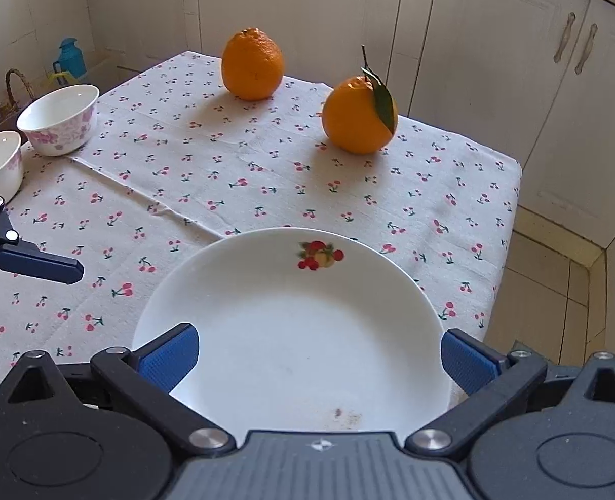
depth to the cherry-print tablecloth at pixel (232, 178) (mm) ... 364
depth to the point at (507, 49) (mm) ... 758
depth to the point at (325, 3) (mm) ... 934
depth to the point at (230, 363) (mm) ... 238
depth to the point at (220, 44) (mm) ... 1230
